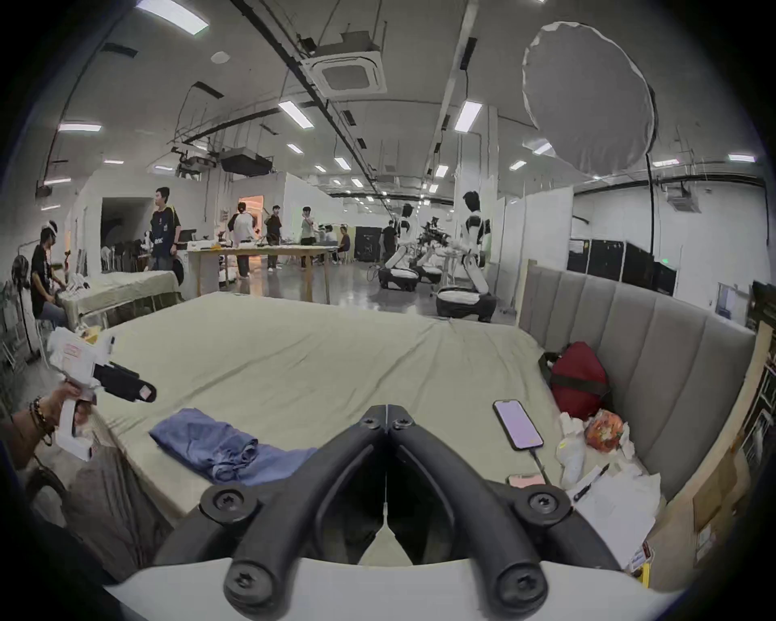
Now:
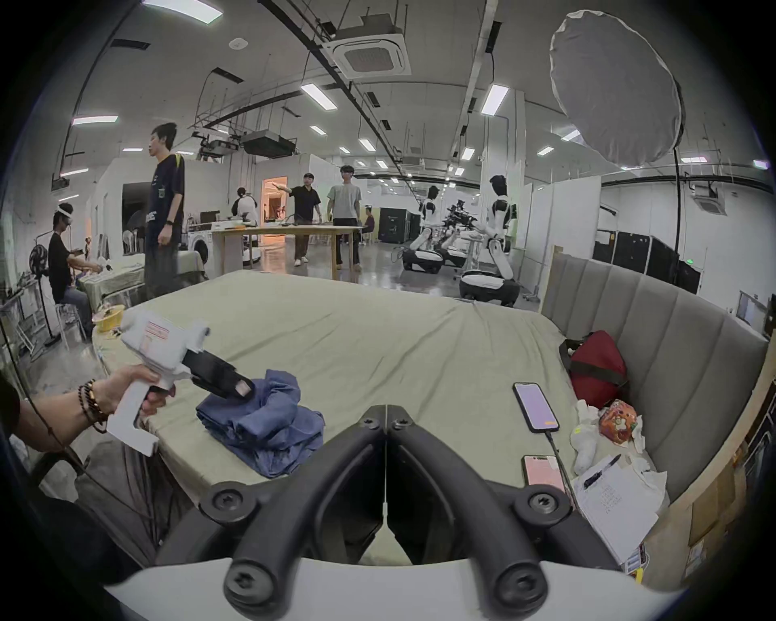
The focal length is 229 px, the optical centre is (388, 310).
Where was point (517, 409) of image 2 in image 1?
[499, 428]
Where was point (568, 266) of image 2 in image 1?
[542, 279]
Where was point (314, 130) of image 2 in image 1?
[291, 149]
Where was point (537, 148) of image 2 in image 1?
[509, 163]
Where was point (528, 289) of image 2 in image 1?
[505, 302]
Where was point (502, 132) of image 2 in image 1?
[475, 148]
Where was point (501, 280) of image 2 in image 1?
[477, 295]
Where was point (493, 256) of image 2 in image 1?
[468, 271]
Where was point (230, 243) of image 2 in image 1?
[206, 263]
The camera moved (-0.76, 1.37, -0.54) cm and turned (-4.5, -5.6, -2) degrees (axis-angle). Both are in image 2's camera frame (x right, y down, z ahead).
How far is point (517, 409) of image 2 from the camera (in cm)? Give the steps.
In image 1: (499, 428)
Lens distortion: too large to triangulate
Depth by eye ~ 43.4 cm
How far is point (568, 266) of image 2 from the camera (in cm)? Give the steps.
In image 1: (542, 279)
Lens distortion: too large to triangulate
Depth by eye ~ 81.0 cm
